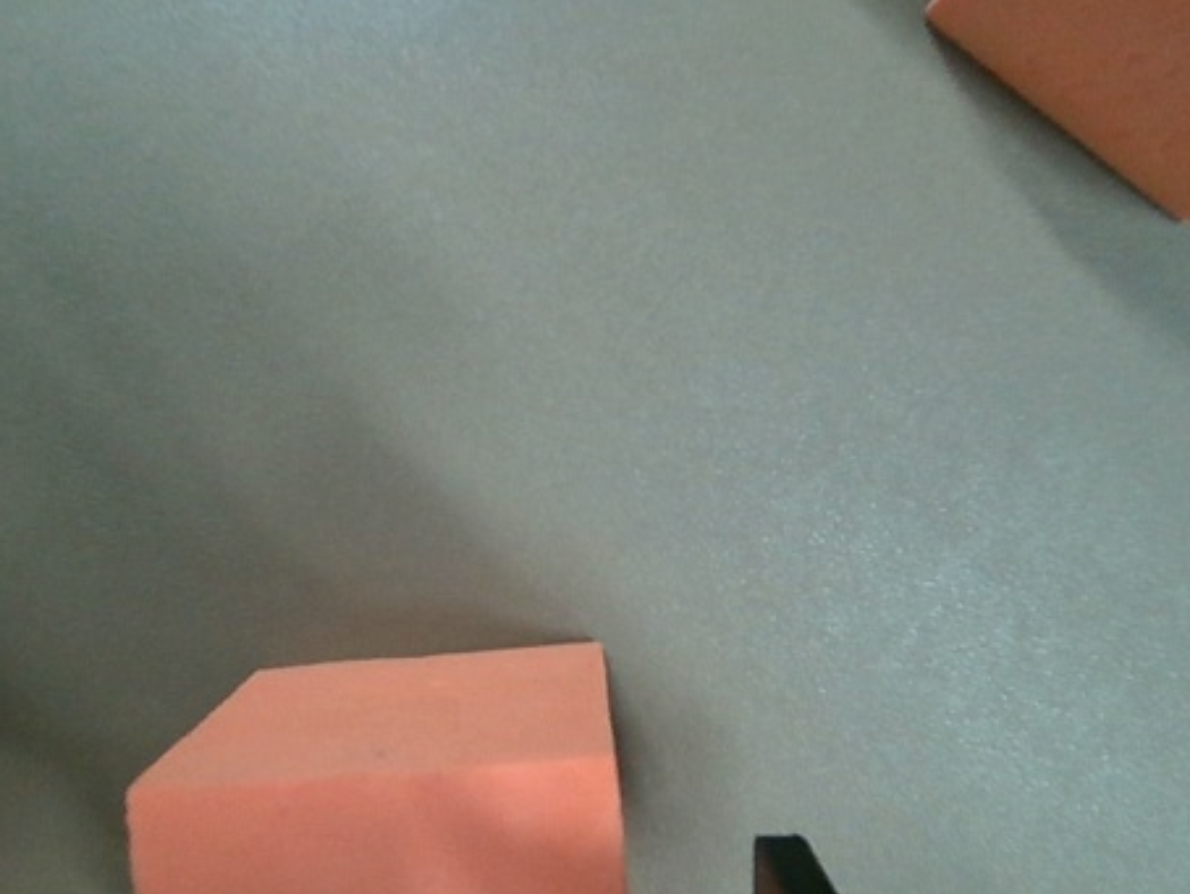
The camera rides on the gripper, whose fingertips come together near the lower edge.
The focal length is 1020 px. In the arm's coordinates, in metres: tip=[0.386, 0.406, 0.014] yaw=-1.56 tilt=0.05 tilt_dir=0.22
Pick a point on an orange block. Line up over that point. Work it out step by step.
Orange block: at (376, 853)
Spot straight below the gripper: (458, 853)
Gap right in the picture ≈ -0.007 m
Gap up in the picture ≈ 0.019 m
Picture right, in the arm's axes = (cos(yaw), sin(yaw)) = (cos(-1.56), sin(-1.56)) = (0.011, -1.000)
Picture up, in the arm's axes = (-sin(yaw), cos(yaw)) = (1.000, 0.011)
Move = gap right * picture right + gap up * picture up = -0.007 * (0.011, -1.000) + 0.019 * (1.000, 0.011) = (0.019, 0.007) m
Target = tip + move = (0.386, 0.406) + (0.019, 0.007) = (0.405, 0.413) m
Distance to move = sqrt(0.019^2 + 0.007^2) = 0.02025 m
Already lined up (within 0.02 m)? 0.02025 >= 0.02, so no
